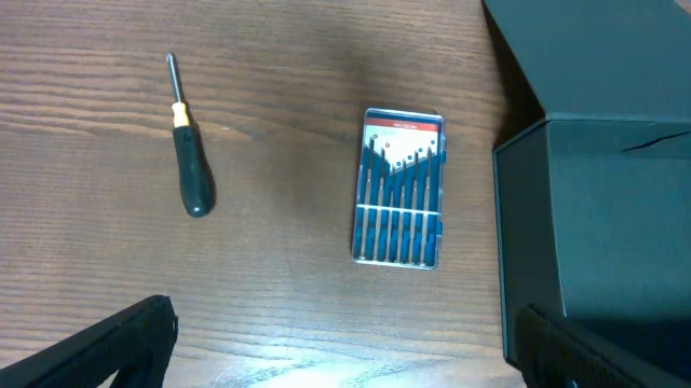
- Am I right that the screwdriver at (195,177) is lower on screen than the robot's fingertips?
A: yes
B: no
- B
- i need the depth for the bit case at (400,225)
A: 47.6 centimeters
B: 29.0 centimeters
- B
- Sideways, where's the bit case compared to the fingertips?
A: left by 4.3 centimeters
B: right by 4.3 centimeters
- B
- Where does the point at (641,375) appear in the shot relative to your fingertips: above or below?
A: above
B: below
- B
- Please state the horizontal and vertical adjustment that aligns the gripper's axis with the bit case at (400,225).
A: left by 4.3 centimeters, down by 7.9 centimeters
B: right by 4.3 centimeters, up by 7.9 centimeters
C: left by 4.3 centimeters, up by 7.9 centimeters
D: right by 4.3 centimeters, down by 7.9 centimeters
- D
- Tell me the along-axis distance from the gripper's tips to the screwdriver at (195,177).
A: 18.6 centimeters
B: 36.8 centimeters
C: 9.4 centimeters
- A
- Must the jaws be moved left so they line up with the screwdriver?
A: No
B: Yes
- B
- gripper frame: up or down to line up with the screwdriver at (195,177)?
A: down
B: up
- A
